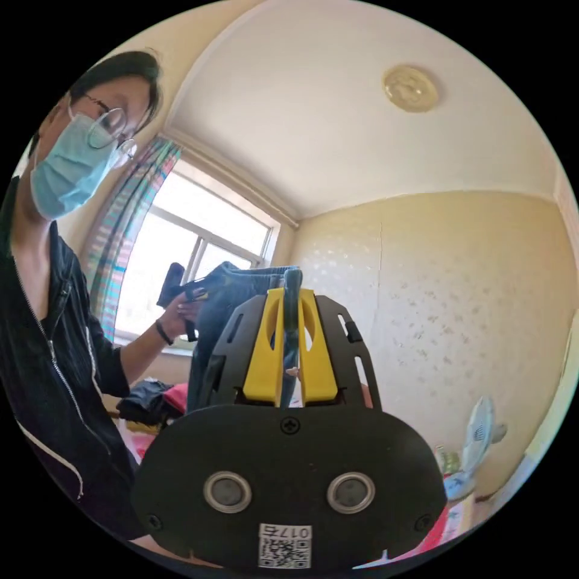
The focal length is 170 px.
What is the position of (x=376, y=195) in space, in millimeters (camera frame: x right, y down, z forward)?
(918, -1065, 1484)

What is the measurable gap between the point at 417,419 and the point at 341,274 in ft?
4.666

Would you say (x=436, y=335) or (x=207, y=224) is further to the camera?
(x=207, y=224)

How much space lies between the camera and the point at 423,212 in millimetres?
1124

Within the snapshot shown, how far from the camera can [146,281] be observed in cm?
133.6

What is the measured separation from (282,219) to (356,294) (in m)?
1.537

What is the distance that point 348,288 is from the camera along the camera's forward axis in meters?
1.539

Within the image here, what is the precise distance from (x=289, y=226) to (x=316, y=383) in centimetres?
253.2

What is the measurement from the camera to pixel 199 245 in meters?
1.764

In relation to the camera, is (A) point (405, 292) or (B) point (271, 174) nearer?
(A) point (405, 292)

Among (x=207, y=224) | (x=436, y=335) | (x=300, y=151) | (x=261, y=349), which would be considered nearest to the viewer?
(x=261, y=349)

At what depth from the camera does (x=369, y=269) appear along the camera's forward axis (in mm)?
1425

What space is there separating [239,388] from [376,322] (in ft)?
4.590

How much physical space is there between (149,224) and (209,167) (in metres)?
0.974

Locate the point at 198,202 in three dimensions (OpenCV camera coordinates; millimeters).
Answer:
(-1167, -1153, 1747)

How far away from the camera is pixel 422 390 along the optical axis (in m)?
0.826

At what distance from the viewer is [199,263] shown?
1758 millimetres

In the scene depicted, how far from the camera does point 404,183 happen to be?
3.883 ft

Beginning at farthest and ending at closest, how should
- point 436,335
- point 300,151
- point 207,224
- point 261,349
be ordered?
1. point 207,224
2. point 300,151
3. point 436,335
4. point 261,349

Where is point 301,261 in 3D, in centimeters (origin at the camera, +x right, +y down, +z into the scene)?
(13.9, -42.4, 212.5)

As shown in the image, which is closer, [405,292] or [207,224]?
[405,292]

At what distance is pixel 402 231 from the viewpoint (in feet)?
4.110

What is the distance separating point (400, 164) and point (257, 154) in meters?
1.480
